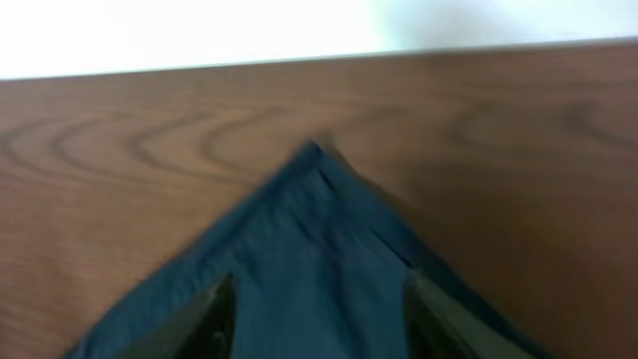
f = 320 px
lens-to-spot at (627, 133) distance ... 0.25 metres
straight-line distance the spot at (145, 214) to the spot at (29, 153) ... 0.20 metres
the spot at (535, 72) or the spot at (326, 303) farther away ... the spot at (535, 72)
